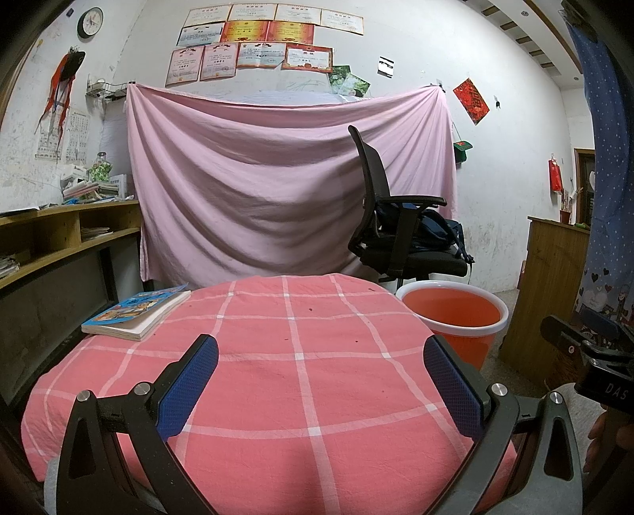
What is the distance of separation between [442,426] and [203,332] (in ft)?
0.955

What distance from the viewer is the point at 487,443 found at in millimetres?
40

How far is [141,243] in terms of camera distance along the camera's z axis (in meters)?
0.933

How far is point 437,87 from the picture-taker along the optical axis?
1142mm

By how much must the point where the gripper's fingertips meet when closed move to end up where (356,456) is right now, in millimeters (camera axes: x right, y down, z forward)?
(28, 101, 4)

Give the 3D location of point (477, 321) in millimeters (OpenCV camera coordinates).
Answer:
(408, 138, 514)

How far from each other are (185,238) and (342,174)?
82.2 centimetres

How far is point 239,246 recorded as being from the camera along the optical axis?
1100 mm

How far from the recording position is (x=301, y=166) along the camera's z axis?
1114 millimetres

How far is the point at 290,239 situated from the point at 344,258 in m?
0.299

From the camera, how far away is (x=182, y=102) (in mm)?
842

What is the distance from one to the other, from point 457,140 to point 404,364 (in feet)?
5.468

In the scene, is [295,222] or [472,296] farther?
[295,222]

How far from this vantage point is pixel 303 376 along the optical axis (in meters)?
0.222

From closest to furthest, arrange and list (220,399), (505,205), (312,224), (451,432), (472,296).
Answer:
1. (451,432)
2. (220,399)
3. (472,296)
4. (312,224)
5. (505,205)

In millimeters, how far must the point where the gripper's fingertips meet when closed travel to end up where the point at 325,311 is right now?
256

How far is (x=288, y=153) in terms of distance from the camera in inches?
42.17

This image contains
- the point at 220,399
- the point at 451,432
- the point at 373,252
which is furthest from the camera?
the point at 373,252

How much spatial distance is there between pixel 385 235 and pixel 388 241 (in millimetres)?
33

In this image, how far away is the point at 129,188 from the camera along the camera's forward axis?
2.874 ft

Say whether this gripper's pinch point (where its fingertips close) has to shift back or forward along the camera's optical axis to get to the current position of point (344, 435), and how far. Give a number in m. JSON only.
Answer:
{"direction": "forward", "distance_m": 0.024}

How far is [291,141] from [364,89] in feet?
1.854

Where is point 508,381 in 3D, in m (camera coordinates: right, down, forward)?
(0.850, 0.509, 0.745)

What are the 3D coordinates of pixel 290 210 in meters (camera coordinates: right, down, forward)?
(-0.130, -0.268, 1.126)

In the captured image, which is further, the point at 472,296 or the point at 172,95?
the point at 172,95

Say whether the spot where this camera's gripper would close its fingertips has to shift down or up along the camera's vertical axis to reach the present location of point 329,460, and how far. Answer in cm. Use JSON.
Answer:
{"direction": "down", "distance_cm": 10.1}

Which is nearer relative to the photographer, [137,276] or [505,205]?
[137,276]
